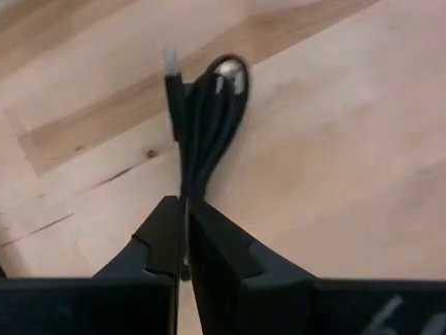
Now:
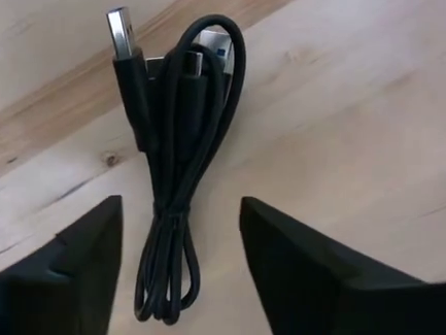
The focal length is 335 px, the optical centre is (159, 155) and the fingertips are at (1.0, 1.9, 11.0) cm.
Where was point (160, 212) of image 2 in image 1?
[185, 191]
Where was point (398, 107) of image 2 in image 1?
[361, 129]
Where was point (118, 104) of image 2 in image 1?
[161, 111]
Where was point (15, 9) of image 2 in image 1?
[99, 44]
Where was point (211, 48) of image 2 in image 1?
[228, 76]
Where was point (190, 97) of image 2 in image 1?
[210, 107]
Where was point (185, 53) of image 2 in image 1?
[210, 78]
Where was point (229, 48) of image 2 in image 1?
[239, 77]
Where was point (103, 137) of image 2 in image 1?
[147, 135]
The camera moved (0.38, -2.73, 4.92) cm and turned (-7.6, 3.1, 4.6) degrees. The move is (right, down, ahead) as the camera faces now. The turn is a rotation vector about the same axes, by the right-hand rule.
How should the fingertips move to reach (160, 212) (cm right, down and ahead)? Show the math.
Same point in image 1: (185, 191)
Lens distortion: small
Corrected for the turn = (185, 191) rotated by (7.6, -3.1, -4.6) degrees = (168, 145)
Shift in y = 145 - 212 = -67 px
Pixels from centre = 145 - 155 = -10 px
Depth = (focal length · move down - pixels from centre · move ahead) / shift = (335 · (-2.73) - (-10) · 4.92) / (-67) = (-914.55 - (-49.2)) / (-67) = -865.35 / (-67) = 12.9 cm
Right of the camera = (x - centre x) · depth / focal length = (160 - 159) · 12.9 / 335 = 0.0 cm
Down from the camera = (y - centre y) · depth / focal length = (212 - 155) · 12.9 / 335 = 2.2 cm
Offset = (right, down, depth) - fingertips = (0.0, 2.2, 12.9) - (1.0, 1.9, 11.0) = (-1.0, 0.3, 1.9) cm
Is that point where the fingertips would close? no
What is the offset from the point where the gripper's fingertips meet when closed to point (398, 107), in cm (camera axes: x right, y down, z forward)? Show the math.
Same point in image 1: (361, 129)
Lens distortion: small
Corrected for the turn = (361, 129) rotated by (7.6, -3.1, -4.6) degrees = (337, 70)
Shift in x = 337 - 398 = -61 px
Pixels from centre = 337 - 159 = 178 px
Depth = (focal length · move right - pixels from centre · move ahead) / shift = (335 · 0.38 - 178 · 4.92) / (-61) = (127.3 - 875.76) / (-61) = -748.46 / (-61) = 12.3 cm
Right of the camera = (x - centre x) · depth / focal length = (398 - 159) · 12.3 / 335 = 8.8 cm
Down from the camera = (y - centre y) · depth / focal length = (107 - 155) · 12.3 / 335 = -1.8 cm
Offset = (right, down, depth) - fingertips = (8.8, -1.8, 12.3) - (1.0, 1.9, 11.0) = (7.8, -3.7, 1.3) cm
Is that point where the fingertips would close? no
